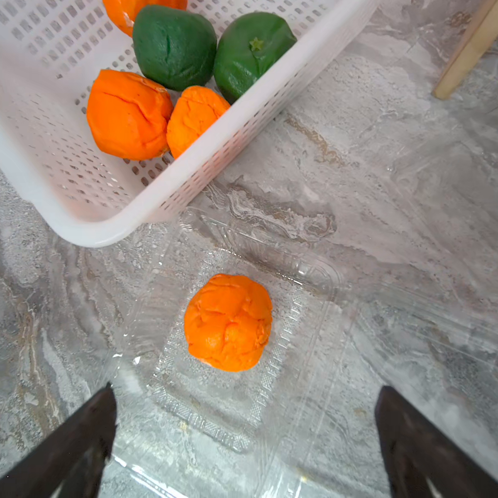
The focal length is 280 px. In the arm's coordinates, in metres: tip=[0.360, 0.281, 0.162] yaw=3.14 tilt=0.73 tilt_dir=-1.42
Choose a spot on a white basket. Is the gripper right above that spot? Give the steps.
White basket: at (84, 230)
Going straight down, the gripper lands at: (266, 356)
Error right in the image ~ -0.098 m
Error up in the image ~ 0.073 m
Image right, in the arm's axes = (cos(yaw), sin(yaw)) = (cos(3.14), sin(3.14)) = (-1.000, 0.002)
Image up, in the arm's axes = (-sin(yaw), cos(yaw)) = (-0.002, -1.000)
Move = error right * image right + error up * image up = -0.098 * (-1.000, 0.002) + 0.073 * (-0.002, -1.000) = (0.098, -0.073) m
Target = tip + move = (0.360, 0.281) + (0.098, -0.073) = (0.458, 0.208) m
Length of the move = sqrt(0.098**2 + (-0.073)**2) = 0.122 m
Lined up (within 0.02 m)? 0.122 >= 0.02, so no
